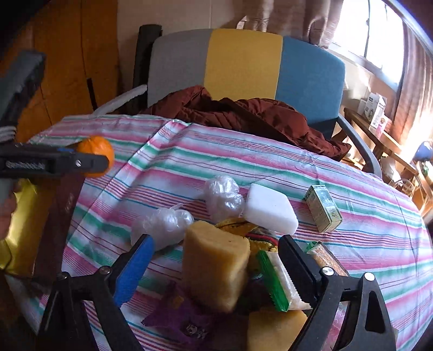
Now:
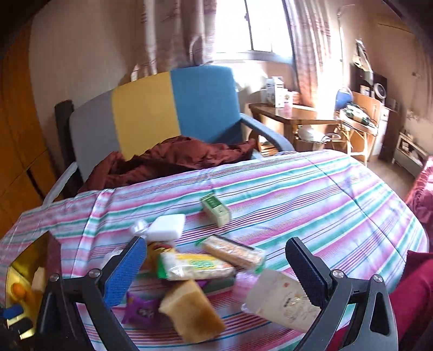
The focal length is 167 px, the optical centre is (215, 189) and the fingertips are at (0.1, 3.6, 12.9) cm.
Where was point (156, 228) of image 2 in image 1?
[261, 204]
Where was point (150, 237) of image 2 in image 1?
[250, 215]
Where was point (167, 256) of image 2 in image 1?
[281, 264]
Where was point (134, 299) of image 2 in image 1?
[183, 303]
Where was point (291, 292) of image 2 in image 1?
out of view
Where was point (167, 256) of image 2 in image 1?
[281, 265]
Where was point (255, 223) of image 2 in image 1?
[351, 246]
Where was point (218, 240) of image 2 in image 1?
[327, 255]
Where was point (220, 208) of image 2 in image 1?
[333, 211]
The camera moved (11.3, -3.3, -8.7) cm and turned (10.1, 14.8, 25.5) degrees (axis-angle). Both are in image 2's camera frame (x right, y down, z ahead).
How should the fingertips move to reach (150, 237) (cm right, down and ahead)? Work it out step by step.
Match in image 1: (250, 215)
Lens distortion: too large to triangulate
Estimated depth: about 24.2 cm
Right of the camera: about -10.3 cm
Down from the camera: about 7.6 cm
From the fingertips = (right, down, depth) - fingertips = (-10.3, 7.6, 24.2) - (0.1, 3.6, 12.9) = (-10.4, 4.0, 11.3) cm
Would closing now pinch that exact spot? no
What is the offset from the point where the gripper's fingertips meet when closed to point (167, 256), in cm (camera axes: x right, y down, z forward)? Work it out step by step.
Match in image 1: (281, 264)
Lens distortion: too large to triangulate
Estimated depth: about 20.4 cm
Right of the camera: about -6.4 cm
Down from the camera: about 9.0 cm
From the fingertips = (right, down, depth) - fingertips = (-6.4, 9.0, 20.4) - (0.1, 3.6, 12.9) = (-6.5, 5.4, 7.5) cm
Would closing now pinch that exact spot? no
